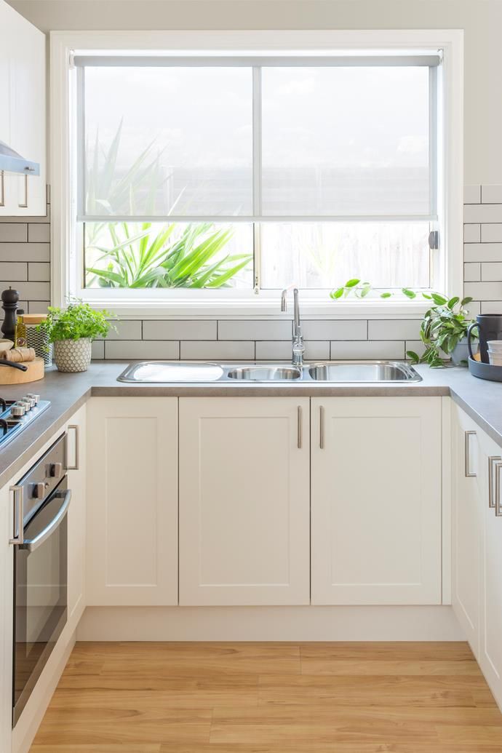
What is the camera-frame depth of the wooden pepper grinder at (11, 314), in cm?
289.3
